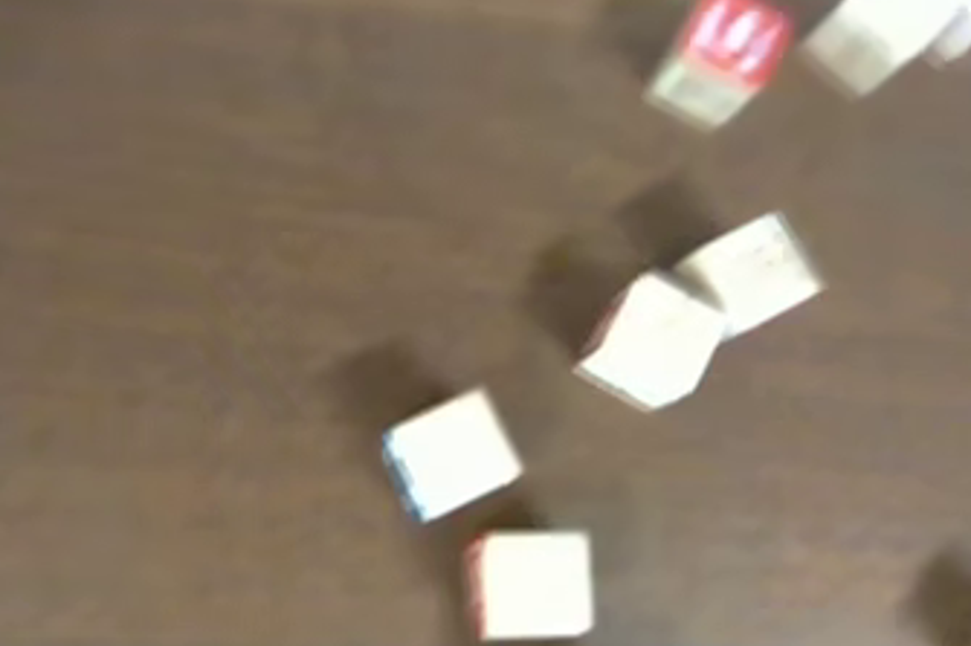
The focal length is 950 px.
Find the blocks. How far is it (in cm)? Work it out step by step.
Location: (534, 583)
Opposite edges: (468, 586), (592, 586)
Span in the image = 592 - 468 = 124 px
True span ≈ 3.8 cm
Distance from the camera = focal length * true span / span in the image = 950 * 3.8 / 124 = 29.1 cm
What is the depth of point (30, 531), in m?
0.303
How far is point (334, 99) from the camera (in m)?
0.336
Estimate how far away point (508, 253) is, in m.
0.331
